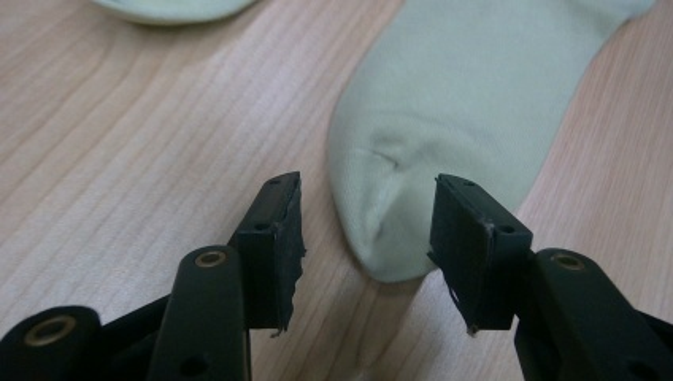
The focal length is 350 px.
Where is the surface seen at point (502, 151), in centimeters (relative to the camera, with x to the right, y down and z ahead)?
(5.9, -1.4, 12.2)

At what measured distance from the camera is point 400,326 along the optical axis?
10.5 cm

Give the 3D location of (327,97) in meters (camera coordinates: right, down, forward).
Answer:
(-0.003, -0.034, 0.126)

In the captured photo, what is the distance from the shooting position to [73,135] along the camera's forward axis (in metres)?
0.114

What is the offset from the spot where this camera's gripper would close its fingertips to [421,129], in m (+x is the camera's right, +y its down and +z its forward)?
(0.019, -0.028, 0.004)

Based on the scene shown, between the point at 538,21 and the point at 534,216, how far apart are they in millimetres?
85

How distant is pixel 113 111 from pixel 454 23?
13.3 cm

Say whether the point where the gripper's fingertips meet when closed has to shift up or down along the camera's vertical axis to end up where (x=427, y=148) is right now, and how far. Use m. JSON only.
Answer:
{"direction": "up", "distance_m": 0.022}

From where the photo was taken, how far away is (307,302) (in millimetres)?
105

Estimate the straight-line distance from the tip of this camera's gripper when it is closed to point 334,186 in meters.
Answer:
0.014

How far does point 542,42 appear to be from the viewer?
0.459 feet

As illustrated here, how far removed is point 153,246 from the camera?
106 mm

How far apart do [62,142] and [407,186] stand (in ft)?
0.379

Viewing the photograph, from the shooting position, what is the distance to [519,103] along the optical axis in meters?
0.130

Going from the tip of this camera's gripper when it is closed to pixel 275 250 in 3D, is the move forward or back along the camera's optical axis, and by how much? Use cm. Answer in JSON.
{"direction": "back", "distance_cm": 4.5}

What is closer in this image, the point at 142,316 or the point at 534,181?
the point at 142,316

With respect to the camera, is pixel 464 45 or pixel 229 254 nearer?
pixel 229 254

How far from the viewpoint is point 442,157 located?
11.7cm

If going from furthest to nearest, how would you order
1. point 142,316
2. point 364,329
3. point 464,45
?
point 464,45 > point 364,329 > point 142,316

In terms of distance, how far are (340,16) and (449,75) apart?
0.161ft

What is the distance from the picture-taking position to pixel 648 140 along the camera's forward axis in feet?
0.431

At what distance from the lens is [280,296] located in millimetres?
73

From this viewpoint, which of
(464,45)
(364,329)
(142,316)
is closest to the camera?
(142,316)

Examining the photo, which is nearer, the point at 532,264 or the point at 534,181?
the point at 532,264

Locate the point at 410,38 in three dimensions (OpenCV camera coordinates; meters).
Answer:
(0.029, -0.060, 0.135)
